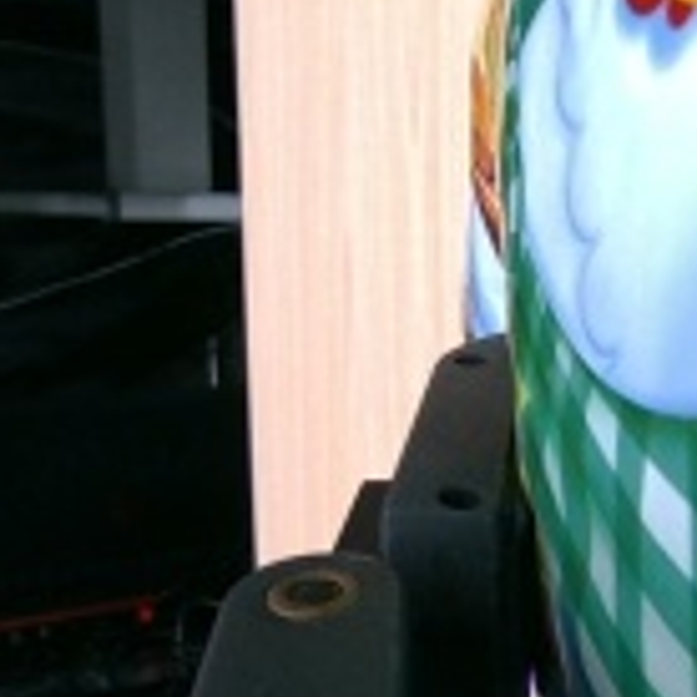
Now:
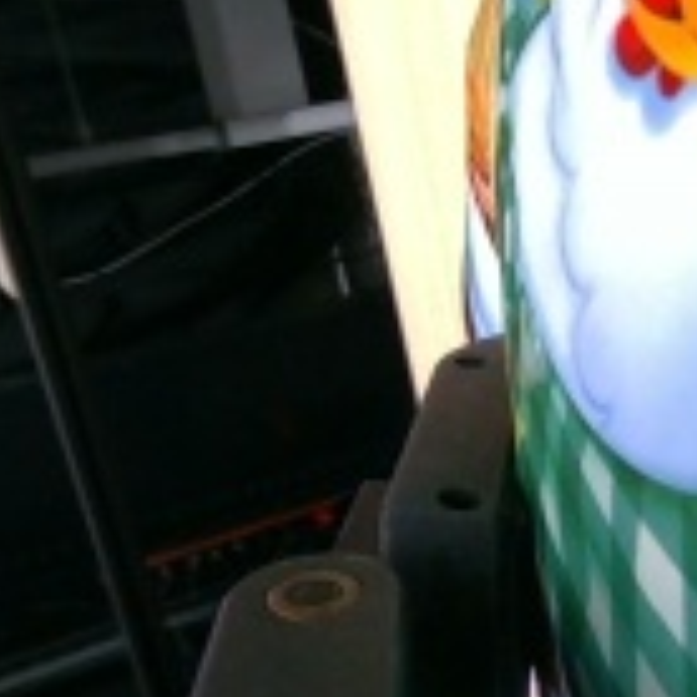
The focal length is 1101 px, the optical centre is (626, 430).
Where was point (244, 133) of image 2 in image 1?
[138, 208]
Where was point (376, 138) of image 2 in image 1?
[256, 216]
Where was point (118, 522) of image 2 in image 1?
out of view
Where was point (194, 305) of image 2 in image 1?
[48, 370]
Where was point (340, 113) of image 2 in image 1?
[241, 205]
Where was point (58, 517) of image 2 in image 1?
out of view
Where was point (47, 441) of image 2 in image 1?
out of view
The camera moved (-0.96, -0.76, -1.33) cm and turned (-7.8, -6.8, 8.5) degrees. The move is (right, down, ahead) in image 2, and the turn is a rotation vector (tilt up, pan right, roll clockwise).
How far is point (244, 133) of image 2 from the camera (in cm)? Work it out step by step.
Same point in image 1: (138, 208)
Lens distortion: small
Without the rotation = (138, 208) rotated by (7.8, 6.8, -8.5) degrees = (237, 127)
Disparity in x = 237 - 244 = -7 px, too small to triangulate
Depth by eye ≈ 159.2 cm
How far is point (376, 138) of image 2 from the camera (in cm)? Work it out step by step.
Same point in image 1: (256, 216)
Lens distortion: small
Without the rotation = (256, 216) rotated by (7.8, 6.8, -8.5) degrees = (348, 114)
Disparity in x = 348 - 376 = -28 px
Pixels from centre = 348 - 626 = -278 px
Depth = (focal length · move right - pixels from centre · move ahead) / disparity = (1101 · (-0.96) - (-278) · (-1.33)) / (-28) = (-1056.96 - 369.74) / (-28) = -1426.7 / (-28) = 51.0 cm
